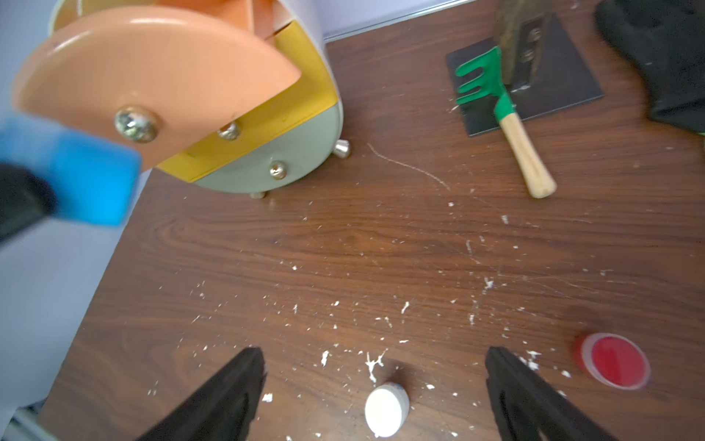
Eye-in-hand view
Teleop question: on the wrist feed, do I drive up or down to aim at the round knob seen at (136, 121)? up
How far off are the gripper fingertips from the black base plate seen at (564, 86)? about 369 millimeters
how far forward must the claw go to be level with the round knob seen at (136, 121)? about 109 millimeters
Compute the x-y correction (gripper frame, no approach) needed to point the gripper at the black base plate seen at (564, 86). right: 237 millimeters, up: 91 millimeters
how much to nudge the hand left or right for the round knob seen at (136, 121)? left: 151 millimeters
